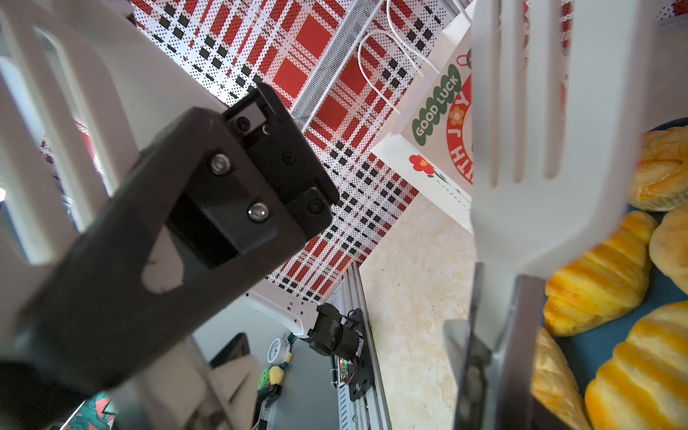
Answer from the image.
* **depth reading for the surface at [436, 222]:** 588 millimeters
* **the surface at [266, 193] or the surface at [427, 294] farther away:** the surface at [427, 294]
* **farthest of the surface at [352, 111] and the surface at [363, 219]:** the surface at [363, 219]
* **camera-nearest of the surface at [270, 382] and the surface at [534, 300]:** the surface at [534, 300]
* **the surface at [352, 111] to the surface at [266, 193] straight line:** 664 millimeters
